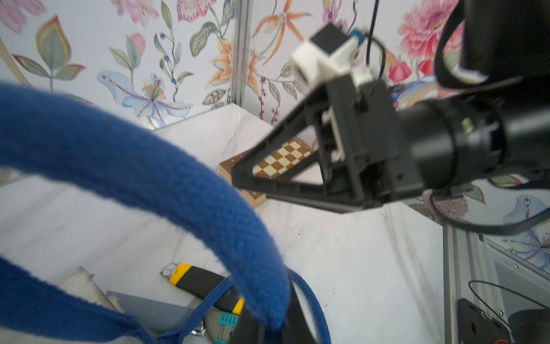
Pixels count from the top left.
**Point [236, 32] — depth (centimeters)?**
60.8 cm.

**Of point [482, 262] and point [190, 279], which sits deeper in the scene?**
Point [482, 262].

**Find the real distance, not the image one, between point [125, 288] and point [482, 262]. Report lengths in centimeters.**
67.4 cm.

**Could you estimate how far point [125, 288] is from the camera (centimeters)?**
26.5 cm.

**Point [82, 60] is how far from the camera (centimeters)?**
37.9 cm.

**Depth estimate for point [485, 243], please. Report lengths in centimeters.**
45.6 cm.

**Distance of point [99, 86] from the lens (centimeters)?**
41.9 cm.

